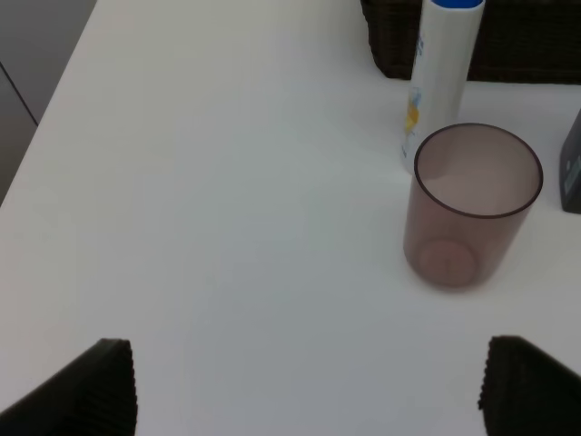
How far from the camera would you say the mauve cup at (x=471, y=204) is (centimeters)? 36.1 centimetres
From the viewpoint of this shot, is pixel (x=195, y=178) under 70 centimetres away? Yes
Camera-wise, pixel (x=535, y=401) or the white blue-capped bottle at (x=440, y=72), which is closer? Pixel (x=535, y=401)
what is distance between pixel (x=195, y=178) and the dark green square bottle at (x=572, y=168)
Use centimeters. 27.1 centimetres
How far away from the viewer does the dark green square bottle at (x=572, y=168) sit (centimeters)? 38.3 centimetres
